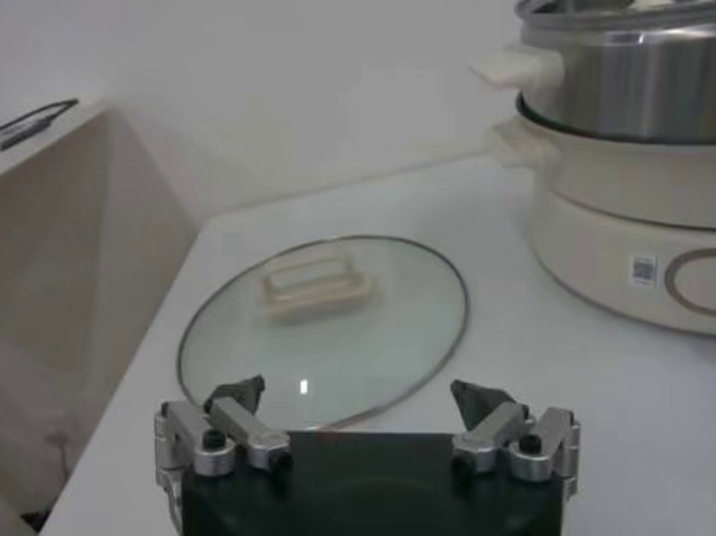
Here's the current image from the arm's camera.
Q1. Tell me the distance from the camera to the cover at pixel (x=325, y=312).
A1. 0.467 meters

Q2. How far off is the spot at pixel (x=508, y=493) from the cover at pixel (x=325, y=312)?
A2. 0.344 meters

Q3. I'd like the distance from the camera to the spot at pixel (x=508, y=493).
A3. 0.132 meters

